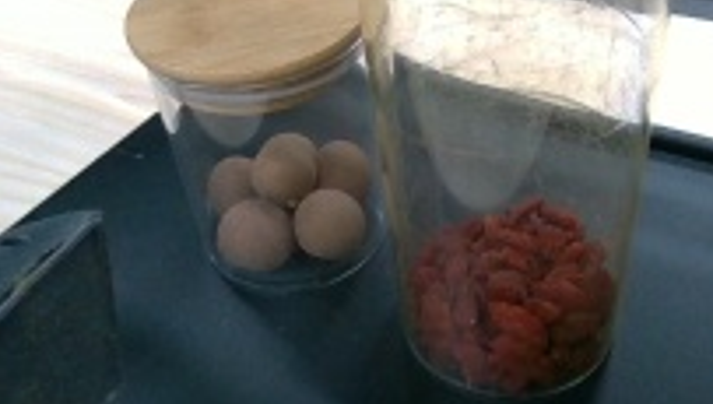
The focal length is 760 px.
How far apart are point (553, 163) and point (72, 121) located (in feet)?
0.86

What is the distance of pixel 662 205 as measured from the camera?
25.6 centimetres

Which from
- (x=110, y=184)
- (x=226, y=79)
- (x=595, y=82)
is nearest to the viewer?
(x=595, y=82)

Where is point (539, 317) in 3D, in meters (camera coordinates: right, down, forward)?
(0.045, 0.029, 0.187)

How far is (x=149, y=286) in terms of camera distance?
0.844 feet

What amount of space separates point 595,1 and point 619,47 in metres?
0.01

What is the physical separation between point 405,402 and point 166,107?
0.10 metres

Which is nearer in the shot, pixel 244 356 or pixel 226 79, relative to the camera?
pixel 226 79

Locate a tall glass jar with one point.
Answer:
(518, 117)

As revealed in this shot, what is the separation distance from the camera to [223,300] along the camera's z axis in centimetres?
24.9

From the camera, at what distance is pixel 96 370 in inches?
3.59

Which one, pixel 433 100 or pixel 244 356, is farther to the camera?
pixel 244 356

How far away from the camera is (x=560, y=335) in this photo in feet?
0.63

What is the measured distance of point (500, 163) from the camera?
15.7cm

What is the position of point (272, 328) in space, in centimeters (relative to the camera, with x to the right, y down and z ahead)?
(-2.6, 3.9, 23.9)

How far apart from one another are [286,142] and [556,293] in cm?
8.1

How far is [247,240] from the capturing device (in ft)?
0.76

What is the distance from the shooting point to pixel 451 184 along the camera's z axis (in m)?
0.17
